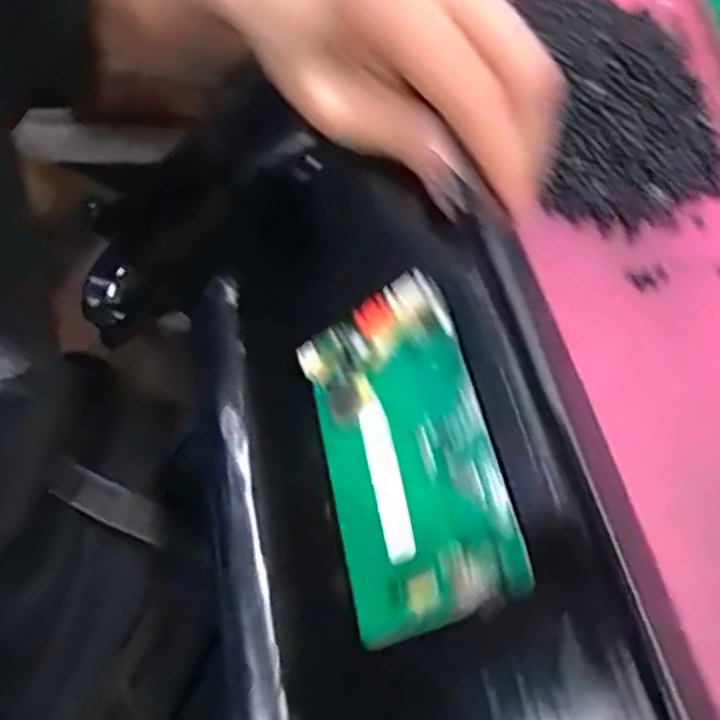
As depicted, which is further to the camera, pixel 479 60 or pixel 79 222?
pixel 79 222

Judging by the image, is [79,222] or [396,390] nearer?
[396,390]

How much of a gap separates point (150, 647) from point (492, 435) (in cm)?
27.7

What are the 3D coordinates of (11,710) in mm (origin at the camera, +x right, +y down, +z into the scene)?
(-171, 172, 372)

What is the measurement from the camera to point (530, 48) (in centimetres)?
22.5

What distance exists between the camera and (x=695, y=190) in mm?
378

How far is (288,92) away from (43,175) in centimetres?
18.2

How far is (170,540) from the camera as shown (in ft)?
1.437

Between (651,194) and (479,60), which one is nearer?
(479,60)

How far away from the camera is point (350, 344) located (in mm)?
275

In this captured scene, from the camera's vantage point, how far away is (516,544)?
0.220 m

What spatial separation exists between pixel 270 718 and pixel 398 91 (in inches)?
8.12

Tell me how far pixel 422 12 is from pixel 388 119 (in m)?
0.035

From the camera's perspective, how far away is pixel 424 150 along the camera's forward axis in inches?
9.61

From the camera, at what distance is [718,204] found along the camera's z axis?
0.371m

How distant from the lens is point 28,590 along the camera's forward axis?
39.5 centimetres

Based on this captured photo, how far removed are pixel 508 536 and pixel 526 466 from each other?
0.84 inches

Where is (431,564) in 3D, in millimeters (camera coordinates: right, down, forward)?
(22, 62, 229)

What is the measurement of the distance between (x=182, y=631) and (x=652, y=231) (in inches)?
12.95

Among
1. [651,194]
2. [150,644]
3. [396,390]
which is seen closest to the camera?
[396,390]

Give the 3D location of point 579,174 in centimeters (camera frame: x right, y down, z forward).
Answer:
(10.7, -9.0, 36.8)

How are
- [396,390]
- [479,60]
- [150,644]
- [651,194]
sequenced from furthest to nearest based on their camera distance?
[150,644], [651,194], [396,390], [479,60]

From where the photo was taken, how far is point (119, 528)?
0.429 meters
